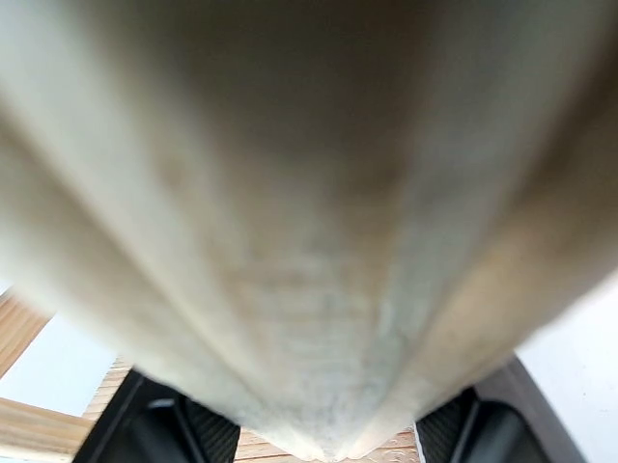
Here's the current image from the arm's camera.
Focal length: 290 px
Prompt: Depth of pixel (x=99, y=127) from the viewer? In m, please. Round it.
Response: 0.04 metres

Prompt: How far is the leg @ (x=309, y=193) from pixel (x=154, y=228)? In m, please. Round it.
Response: 0.02 metres

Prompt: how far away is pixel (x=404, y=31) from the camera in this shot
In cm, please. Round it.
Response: 3 centimetres

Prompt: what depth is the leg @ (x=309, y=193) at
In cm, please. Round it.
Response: 4 centimetres

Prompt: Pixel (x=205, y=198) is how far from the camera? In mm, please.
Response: 39 millimetres

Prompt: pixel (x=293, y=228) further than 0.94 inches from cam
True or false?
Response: true

